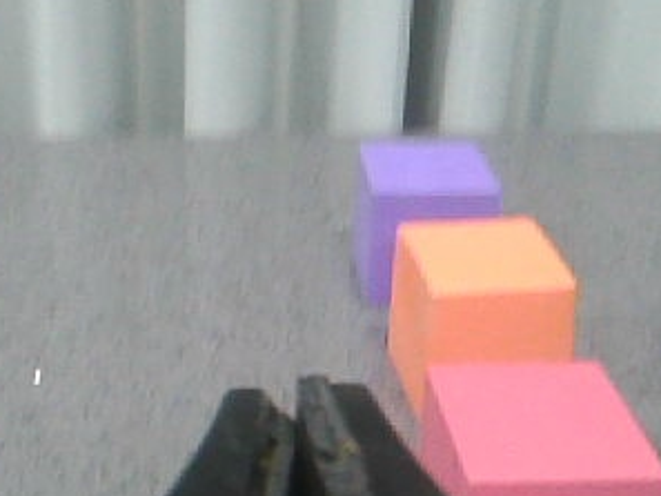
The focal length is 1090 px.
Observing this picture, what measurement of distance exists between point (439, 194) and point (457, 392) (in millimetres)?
163

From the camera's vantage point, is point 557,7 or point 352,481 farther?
point 557,7

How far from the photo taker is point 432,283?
422 mm

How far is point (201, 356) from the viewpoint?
1.573 ft

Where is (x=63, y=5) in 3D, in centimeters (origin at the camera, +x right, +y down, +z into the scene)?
(-16.6, -15.1, 67.0)

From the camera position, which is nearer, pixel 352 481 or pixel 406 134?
pixel 352 481

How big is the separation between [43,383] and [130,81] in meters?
0.323

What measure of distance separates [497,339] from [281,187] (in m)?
0.248

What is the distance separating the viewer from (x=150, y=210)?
2.009 ft

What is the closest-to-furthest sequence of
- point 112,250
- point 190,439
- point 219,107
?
1. point 190,439
2. point 112,250
3. point 219,107

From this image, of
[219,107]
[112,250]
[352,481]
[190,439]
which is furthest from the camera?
[219,107]

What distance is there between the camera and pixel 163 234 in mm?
585

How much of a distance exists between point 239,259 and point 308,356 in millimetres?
97

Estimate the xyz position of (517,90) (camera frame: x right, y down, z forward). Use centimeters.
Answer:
(12.9, -11.0, 75.8)

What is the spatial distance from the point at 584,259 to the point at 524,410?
24.0 cm

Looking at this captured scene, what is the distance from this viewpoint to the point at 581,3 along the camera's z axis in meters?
0.745

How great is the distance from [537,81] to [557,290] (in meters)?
0.374

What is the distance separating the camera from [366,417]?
111mm

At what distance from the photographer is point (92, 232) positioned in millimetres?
584

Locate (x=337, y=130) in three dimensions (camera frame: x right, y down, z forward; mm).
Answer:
(5, -81, 744)

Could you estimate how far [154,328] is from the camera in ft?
1.641

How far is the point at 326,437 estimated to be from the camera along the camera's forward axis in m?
0.107
